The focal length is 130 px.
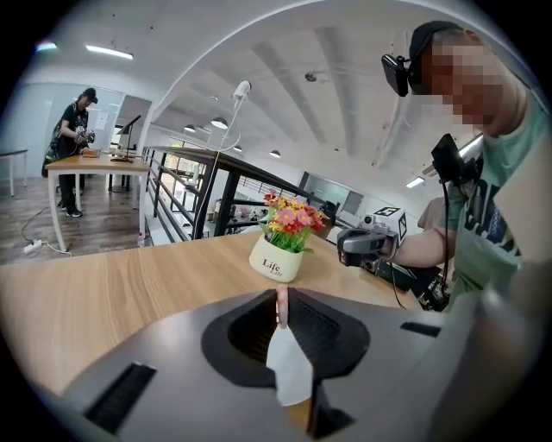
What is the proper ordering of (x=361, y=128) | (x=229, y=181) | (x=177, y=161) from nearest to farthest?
(x=229, y=181), (x=361, y=128), (x=177, y=161)

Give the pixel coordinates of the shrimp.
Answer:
[281, 306]

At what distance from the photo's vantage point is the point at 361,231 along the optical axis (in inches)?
10.36

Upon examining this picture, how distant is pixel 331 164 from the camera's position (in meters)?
5.993

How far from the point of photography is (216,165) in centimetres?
56.8

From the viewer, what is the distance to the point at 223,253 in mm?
336

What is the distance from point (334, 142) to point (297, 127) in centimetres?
180.3

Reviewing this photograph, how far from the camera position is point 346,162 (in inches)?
220.50

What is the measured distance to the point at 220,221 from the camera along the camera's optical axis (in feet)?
2.528

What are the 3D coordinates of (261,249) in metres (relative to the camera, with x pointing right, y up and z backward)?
(-0.038, -0.058, -0.289)

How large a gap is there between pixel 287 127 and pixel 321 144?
1.954 m

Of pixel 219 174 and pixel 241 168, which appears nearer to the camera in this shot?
pixel 241 168

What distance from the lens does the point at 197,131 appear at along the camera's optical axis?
5293 millimetres

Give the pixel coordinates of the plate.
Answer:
(289, 372)

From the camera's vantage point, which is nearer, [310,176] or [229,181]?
[229,181]

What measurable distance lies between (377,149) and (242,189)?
8.165 metres

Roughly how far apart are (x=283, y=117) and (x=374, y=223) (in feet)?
20.140

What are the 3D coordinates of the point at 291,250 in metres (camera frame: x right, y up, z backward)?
(0.030, -0.058, -0.284)

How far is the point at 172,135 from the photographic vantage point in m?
4.833
